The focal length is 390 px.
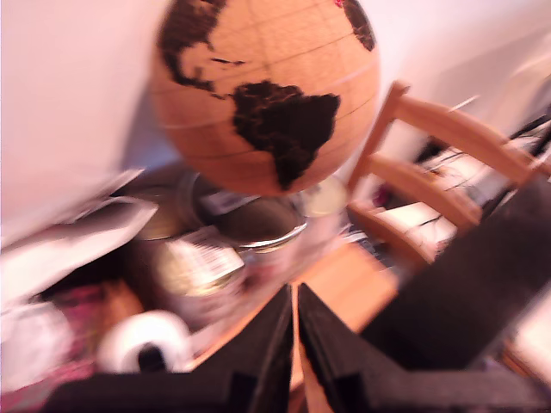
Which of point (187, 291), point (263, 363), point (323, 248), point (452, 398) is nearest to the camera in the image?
point (452, 398)

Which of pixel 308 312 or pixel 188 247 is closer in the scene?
pixel 308 312

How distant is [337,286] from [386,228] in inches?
8.48

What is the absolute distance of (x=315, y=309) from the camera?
0.358 feet

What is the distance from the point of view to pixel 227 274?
0.49 metres

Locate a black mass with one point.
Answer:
(464, 285)

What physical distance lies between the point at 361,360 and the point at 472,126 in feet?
2.40

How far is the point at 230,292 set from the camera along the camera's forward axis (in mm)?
507

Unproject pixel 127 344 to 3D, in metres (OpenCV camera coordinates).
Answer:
(-0.153, 0.141, 0.396)

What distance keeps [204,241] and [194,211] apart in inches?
2.52

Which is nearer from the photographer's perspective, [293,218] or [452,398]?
[452,398]

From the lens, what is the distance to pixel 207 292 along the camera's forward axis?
0.48 meters

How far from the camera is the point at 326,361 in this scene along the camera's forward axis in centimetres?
8.3

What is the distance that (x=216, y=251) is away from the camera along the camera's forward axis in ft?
1.69

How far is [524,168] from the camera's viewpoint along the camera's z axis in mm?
662

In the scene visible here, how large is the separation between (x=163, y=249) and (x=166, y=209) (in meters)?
0.07

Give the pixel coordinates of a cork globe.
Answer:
[267,85]

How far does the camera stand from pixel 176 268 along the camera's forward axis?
0.49m

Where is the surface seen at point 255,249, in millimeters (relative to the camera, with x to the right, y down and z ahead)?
(-32, 60, 530)
